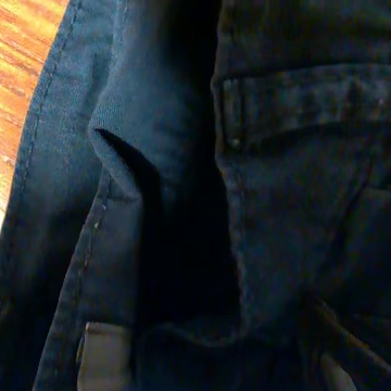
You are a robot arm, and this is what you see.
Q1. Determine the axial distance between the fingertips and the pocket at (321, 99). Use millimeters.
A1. 28 mm more.

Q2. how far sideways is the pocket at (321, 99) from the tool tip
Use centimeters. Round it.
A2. 5 cm to the right or so.

